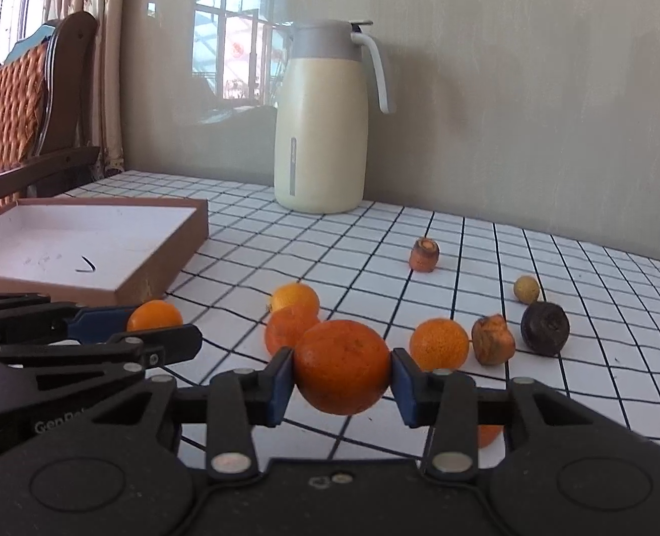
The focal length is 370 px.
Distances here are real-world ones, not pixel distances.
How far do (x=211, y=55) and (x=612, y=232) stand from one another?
786mm

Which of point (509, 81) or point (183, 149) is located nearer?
point (509, 81)

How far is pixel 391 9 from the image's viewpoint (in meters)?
0.483

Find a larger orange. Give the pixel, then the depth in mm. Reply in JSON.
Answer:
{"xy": [342, 367], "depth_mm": 118}

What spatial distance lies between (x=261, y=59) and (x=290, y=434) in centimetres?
62.1

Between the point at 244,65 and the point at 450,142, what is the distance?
39.2 cm

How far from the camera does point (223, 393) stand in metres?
0.084

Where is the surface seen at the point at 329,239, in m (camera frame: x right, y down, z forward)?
(0.000, -0.033, 0.439)

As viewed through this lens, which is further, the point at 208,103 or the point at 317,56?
the point at 208,103

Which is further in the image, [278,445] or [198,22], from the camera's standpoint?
[198,22]

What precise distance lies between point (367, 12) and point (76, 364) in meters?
0.606

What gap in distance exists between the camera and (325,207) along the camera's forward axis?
50.9cm

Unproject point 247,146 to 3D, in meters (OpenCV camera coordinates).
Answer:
(-0.155, -0.226, 0.669)

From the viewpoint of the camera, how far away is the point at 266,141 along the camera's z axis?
0.651 m

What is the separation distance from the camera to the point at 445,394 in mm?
83

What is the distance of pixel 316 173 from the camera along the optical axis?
1.597 ft

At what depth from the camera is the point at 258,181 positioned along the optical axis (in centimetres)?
68.9

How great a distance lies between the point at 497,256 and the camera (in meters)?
0.419
